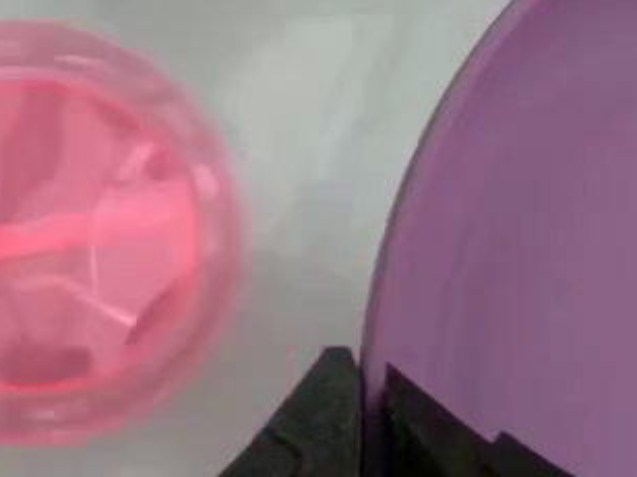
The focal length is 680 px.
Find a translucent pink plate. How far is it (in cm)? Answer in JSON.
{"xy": [11, 221], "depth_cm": 25.5}
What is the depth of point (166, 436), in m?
0.260
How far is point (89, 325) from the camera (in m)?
0.257
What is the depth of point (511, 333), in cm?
12.8
